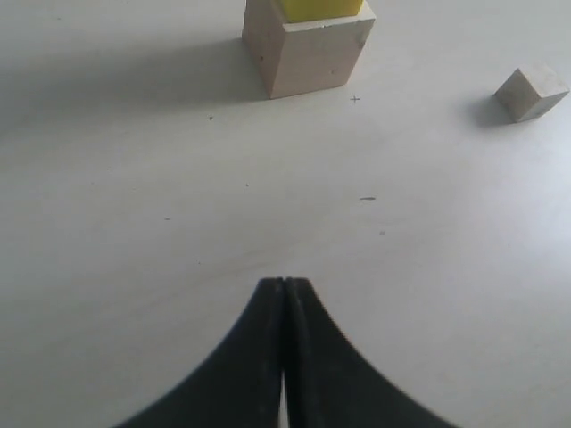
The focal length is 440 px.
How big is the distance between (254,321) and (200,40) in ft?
1.221

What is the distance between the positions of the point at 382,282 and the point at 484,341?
0.277 ft

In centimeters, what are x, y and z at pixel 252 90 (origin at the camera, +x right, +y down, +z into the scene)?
(-2.9, -9.4, 39.8)

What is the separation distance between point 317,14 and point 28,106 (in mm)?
237

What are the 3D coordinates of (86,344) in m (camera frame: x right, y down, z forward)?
(-0.125, 0.095, 0.281)

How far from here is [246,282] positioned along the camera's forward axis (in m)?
0.317

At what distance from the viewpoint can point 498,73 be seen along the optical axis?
0.462 meters

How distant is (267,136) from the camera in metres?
0.377

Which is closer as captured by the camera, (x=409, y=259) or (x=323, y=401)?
(x=323, y=401)

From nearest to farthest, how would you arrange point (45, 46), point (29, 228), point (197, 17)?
point (29, 228) → point (45, 46) → point (197, 17)

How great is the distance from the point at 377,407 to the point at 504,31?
53.4cm

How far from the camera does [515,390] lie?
314 mm

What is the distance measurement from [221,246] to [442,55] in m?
0.310

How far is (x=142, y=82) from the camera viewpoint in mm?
381

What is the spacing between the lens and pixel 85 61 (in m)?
0.381

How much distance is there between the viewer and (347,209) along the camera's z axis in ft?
1.174

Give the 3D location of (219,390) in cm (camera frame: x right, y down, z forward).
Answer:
(-1.0, 3.0, 6.7)

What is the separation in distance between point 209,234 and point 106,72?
17.3 centimetres

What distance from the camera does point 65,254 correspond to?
304 mm

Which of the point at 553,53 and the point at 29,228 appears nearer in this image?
the point at 29,228

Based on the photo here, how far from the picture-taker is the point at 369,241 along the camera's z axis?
0.348 metres

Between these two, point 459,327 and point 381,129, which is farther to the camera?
point 381,129

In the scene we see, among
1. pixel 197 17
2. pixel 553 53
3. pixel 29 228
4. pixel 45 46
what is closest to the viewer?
pixel 29 228
